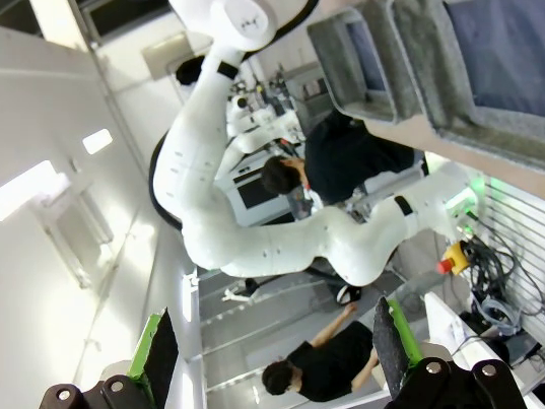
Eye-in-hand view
Operator: Tell me the distance from the camera to the surface at (544, 96). Report lengths in feet.
Robot: 1.1
Operator: Tell me the distance from the camera to the surface at (145, 297). Report lengths in feet.
Robot: 11.7
Operator: Tell me the distance from the camera to the surface at (145, 72). Report lengths in feet.
Robot: 18.4
Operator: Tell me the distance from the camera to the surface at (18, 166). Report lengths in feet.
Robot: 7.6
